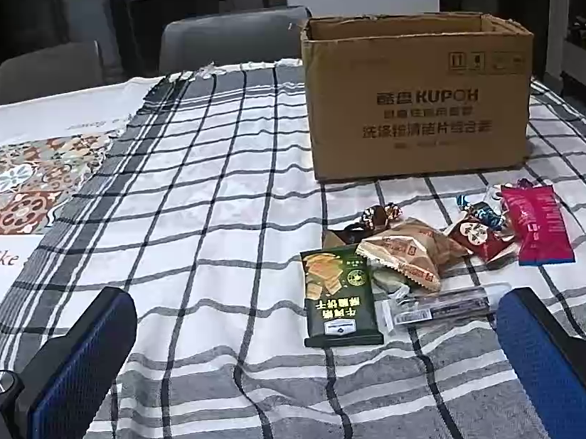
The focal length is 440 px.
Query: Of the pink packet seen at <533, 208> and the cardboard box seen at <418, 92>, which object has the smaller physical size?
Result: pink packet
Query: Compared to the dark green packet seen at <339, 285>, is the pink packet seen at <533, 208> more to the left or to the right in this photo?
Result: right
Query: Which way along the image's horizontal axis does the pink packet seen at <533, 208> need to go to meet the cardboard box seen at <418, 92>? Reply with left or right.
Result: left
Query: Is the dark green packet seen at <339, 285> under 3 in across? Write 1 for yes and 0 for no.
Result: 1
